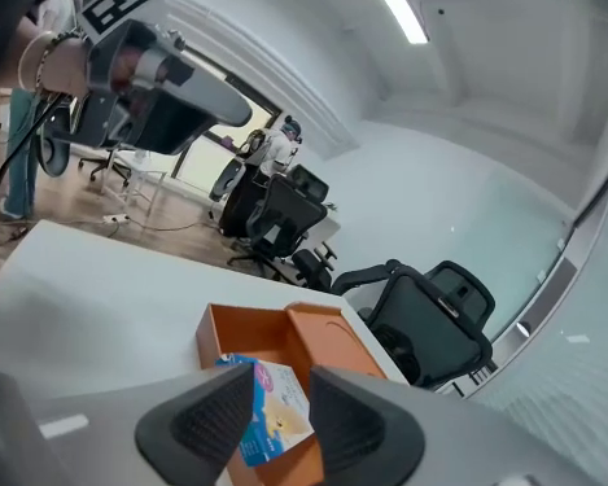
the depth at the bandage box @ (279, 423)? 0.124 meters
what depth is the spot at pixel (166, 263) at 0.303 meters
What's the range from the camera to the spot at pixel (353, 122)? 3.031 meters
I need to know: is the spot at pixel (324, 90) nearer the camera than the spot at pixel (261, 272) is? no
